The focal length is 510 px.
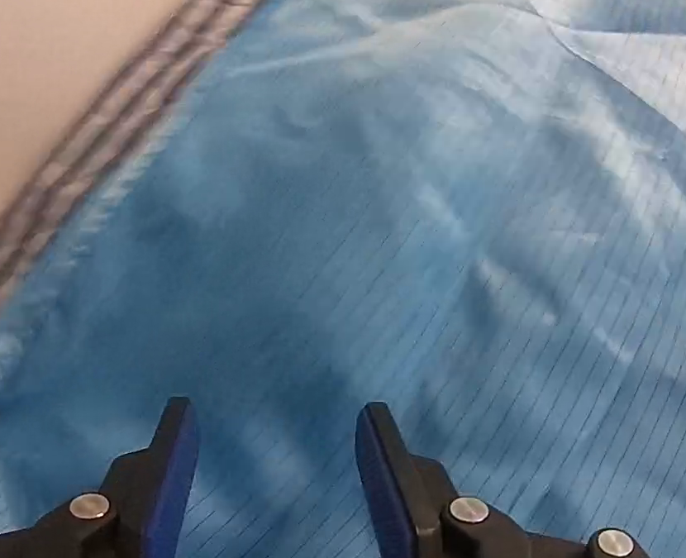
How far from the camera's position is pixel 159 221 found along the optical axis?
0.682ft

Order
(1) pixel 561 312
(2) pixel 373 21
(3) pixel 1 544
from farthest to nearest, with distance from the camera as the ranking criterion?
(2) pixel 373 21, (1) pixel 561 312, (3) pixel 1 544

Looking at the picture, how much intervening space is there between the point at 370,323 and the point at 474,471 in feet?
0.201

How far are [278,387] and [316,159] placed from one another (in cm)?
9.0

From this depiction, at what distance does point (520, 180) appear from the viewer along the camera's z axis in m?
0.178

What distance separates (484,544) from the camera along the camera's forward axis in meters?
0.069

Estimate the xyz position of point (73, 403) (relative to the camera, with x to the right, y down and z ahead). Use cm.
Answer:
(-11.6, 5.6, 19.3)

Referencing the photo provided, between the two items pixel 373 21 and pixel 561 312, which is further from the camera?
pixel 373 21

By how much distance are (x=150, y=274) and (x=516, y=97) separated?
0.557ft

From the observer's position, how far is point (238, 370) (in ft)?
0.588

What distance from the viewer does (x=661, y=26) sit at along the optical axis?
17.8 cm

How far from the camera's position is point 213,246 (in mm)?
197

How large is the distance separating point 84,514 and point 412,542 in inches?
2.19

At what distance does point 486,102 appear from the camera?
191 mm

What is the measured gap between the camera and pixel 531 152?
0.181m

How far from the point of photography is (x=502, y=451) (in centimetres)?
15.2

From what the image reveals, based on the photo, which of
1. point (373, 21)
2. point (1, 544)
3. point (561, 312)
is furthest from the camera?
point (373, 21)

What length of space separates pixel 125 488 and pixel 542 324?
13.5cm

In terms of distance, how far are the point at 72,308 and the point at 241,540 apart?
128 mm

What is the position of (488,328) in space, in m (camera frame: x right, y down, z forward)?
(0.050, 0.017, 0.165)

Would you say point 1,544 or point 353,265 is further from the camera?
point 353,265

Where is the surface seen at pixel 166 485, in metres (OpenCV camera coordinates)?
(-0.032, 0.040, 0.086)
